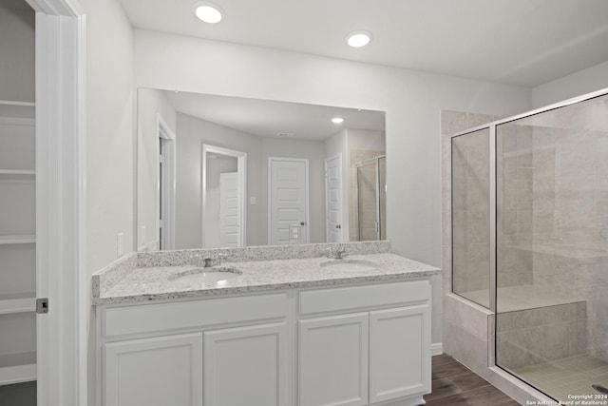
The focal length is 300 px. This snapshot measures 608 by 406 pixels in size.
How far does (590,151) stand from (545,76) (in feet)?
3.77

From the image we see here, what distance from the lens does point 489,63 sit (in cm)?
246

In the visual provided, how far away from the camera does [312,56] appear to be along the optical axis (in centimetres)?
229

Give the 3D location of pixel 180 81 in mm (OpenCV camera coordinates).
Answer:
(-833, -817, 2002)

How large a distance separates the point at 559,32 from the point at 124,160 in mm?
2942

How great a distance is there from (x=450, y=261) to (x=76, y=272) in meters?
2.67

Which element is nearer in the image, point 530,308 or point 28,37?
point 28,37

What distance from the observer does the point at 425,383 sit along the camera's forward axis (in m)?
1.88

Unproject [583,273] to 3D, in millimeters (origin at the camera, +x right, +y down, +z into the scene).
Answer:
(1950, 490, 2076)

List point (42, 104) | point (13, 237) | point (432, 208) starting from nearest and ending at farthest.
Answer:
point (42, 104)
point (13, 237)
point (432, 208)

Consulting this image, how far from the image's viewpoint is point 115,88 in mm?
1612

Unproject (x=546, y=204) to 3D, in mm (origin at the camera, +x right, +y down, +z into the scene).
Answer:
(1738, 14, 2133)

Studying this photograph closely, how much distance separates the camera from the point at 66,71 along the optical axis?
118 cm

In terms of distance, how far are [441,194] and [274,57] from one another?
180 cm

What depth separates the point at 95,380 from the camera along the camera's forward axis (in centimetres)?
137

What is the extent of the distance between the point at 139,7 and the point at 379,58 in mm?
1682

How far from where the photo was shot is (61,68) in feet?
3.84

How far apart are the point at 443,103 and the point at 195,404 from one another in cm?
285

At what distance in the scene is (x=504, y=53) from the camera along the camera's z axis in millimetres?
2301

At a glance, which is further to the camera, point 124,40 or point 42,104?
point 124,40

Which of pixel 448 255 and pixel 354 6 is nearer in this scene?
pixel 354 6

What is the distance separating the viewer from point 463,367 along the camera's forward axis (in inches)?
93.6

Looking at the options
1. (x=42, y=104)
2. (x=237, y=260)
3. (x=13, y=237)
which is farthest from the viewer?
(x=237, y=260)
